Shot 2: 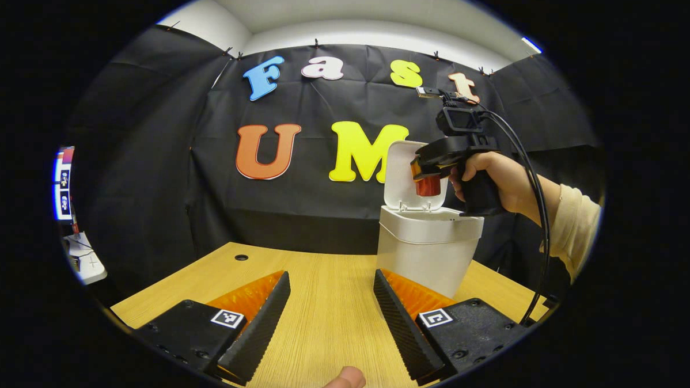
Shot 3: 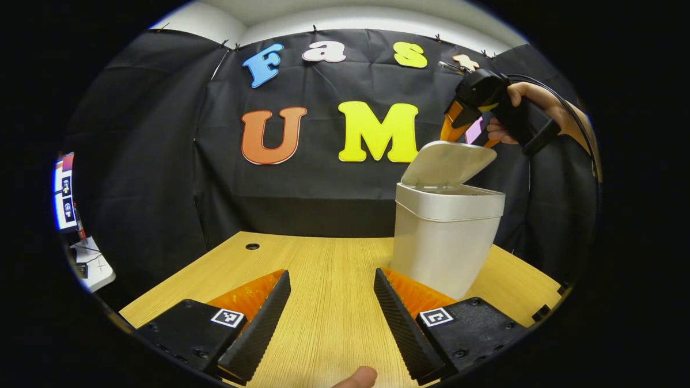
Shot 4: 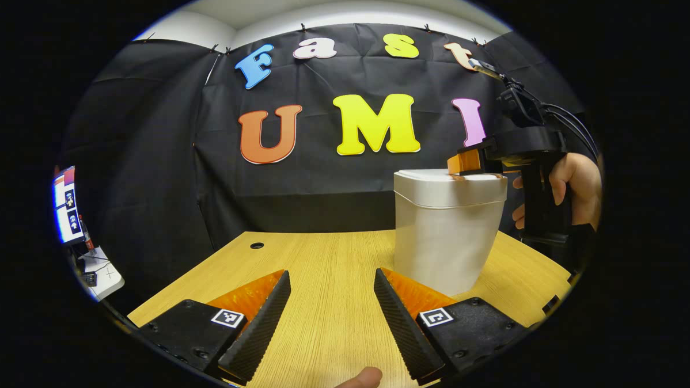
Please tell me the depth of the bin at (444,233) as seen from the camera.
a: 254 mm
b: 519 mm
a

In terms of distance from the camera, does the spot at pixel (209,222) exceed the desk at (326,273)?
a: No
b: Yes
b

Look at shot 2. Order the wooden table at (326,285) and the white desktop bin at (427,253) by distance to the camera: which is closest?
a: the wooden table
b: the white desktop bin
b

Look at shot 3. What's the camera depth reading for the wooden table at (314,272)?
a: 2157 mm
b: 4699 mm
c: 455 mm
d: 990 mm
c

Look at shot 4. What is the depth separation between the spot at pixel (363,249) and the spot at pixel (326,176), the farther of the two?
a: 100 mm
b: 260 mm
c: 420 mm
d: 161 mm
d

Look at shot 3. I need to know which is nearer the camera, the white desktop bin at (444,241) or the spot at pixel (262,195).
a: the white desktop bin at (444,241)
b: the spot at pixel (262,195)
a

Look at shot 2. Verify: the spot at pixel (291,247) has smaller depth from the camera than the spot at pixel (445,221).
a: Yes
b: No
b

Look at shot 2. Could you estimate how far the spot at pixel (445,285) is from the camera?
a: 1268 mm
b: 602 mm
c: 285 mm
c

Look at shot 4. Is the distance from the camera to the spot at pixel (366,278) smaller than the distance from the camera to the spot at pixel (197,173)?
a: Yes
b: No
a

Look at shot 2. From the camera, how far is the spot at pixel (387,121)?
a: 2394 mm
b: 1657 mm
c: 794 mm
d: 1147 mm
c

